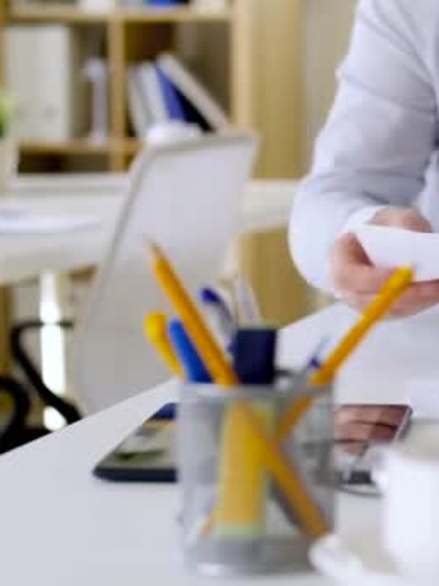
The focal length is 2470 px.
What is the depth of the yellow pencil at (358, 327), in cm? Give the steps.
Edge pixels: (410, 267), (316, 385)
Real size across the view ≈ 10.9 cm
Apparent size = √((410 - 316)² + (385 - 267)²) = 151 px
Depth = focal length × real size / apparent size = 2470 × 10.9 / 151 = 178.3 cm
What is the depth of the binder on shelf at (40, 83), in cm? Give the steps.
Edge pixels: (45, 24), (45, 141)
Real size across the view ≈ 28.3 cm
Apparent size = 141 - 24 = 117 px
Depth = focal length × real size / apparent size = 2470 × 28.3 / 117 = 597.4 cm
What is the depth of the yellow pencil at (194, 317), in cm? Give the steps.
Edge pixels: (147, 241), (230, 386)
Real size across the view ≈ 11.8 cm
Apparent size = √((230 - 147)² + (386 - 241)²) = 167 px
Depth = focal length × real size / apparent size = 2470 × 11.8 / 167 = 174.5 cm
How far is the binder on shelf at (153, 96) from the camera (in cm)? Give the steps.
Edge pixels: (143, 62), (163, 122)
Real size across the view ≈ 14.9 cm
Apparent size = √((163 - 143)² + (122 - 62)²) = 63 px
Depth = focal length × real size / apparent size = 2470 × 14.9 / 63 = 584.2 cm
